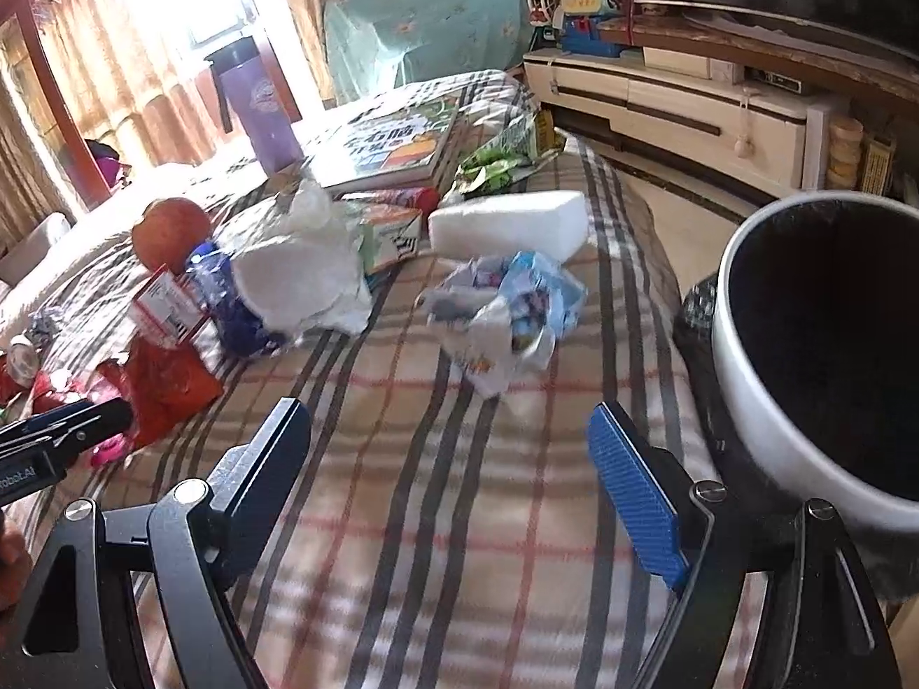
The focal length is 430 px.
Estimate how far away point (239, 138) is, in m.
3.257
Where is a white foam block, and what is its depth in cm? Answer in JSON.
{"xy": [547, 223], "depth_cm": 20.6}
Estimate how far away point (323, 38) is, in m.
2.025
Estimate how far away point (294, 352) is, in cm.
24.2
